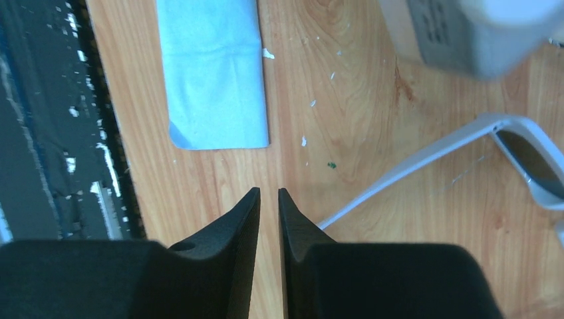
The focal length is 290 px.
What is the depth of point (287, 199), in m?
0.126
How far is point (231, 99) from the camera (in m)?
0.195
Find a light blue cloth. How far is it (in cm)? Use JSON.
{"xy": [208, 28], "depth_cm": 18.7}
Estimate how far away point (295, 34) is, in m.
0.180
